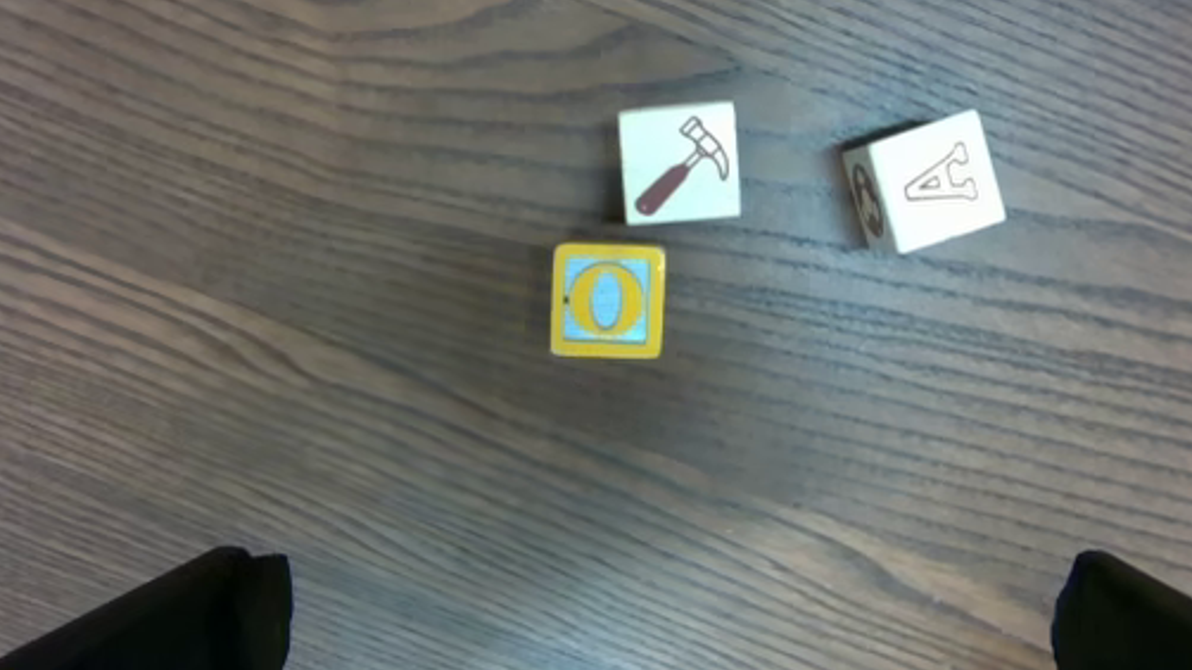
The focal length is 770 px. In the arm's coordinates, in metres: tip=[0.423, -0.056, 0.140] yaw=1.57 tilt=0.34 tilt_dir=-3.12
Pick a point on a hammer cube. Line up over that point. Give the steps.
Hammer cube: at (680, 167)
Going straight down, the gripper lands at: (644, 378)
Error right in the image ≈ 0.009 m
Error up in the image ≈ 0.061 m
Image right, in the arm's axes = (cos(yaw), sin(yaw)) = (cos(1.57), sin(1.57)) = (0.001, 1.000)
Image up, in the arm's axes = (-sin(yaw), cos(yaw)) = (-1.000, 0.001)
Move = error right · image right + error up · image up = 0.009 · (0.001, 1.000) + 0.061 · (-1.000, 0.001) = (-0.061, 0.009) m
Target = tip + move = (0.423, -0.056) + (-0.061, 0.009) = (0.362, -0.047) m
Length of the move = √((-0.061)² + 0.009²) = 0.062 m
Lined up before the move (within 0.02 m)? 0.062 ≥ 0.02, so no
